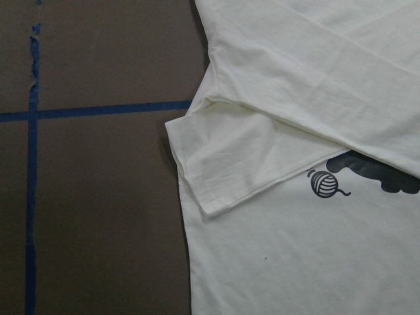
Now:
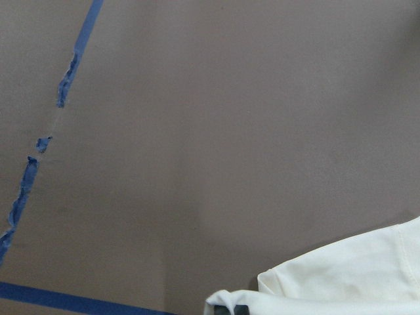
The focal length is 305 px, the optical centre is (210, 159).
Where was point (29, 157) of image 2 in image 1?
[31, 37]
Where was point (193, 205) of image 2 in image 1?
[147, 43]
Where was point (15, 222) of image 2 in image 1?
[36, 77]
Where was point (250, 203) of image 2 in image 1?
[183, 34]
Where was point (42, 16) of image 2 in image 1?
out of view
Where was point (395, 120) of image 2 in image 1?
out of view
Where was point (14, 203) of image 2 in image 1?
[31, 66]
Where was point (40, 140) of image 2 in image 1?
[33, 27]
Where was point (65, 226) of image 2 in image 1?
[70, 72]
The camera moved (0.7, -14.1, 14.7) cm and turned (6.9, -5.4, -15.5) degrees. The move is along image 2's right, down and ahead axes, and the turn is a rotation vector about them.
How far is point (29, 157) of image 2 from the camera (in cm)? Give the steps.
Same point in image 1: (31, 37)
Lens distortion: small
Without the rotation = (31, 37) rotated by (-6.9, 5.4, 15.5) degrees = (105, 46)
Parallax in y = 46 - 157 = -111 px
Pixels from centre = 46 - 159 = -113 px
Depth = (focal length * move down - pixels from centre * move ahead) / parallax = (305 * (-14.1) - (-113) * 14.7) / (-111) = (-4300.5 - (-1661.1)) / (-111) = -2639.4 / (-111) = 23.8 cm
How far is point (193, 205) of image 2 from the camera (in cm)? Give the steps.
Same point in image 1: (147, 43)
Lens distortion: small
Without the rotation = (147, 43) rotated by (-6.9, 5.4, 15.5) degrees = (205, 76)
Parallax in y = 76 - 205 = -129 px
Pixels from centre = 76 - 159 = -83 px
Depth = (focal length * move down - pixels from centre * move ahead) / parallax = (305 * (-14.1) - (-83) * 14.7) / (-129) = (-4300.5 - (-1220.1)) / (-129) = -3080.4 / (-129) = 23.9 cm
